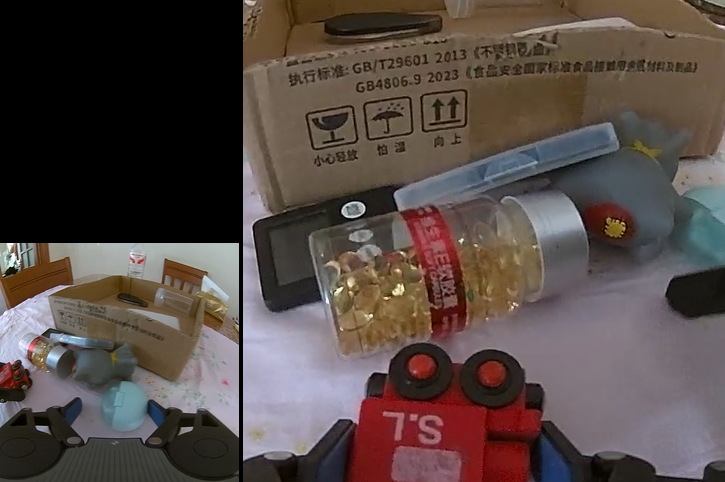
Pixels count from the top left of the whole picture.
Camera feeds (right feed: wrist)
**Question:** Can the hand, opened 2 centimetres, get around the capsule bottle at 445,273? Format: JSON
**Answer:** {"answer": false}

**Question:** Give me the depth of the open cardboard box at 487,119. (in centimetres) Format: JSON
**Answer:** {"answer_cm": 22}

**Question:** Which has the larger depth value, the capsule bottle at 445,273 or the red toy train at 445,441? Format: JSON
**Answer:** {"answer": "capsule bottle"}

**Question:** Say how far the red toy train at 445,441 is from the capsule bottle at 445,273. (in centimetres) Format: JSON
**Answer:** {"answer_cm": 5}

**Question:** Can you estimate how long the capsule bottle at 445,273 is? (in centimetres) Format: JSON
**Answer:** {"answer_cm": 9}

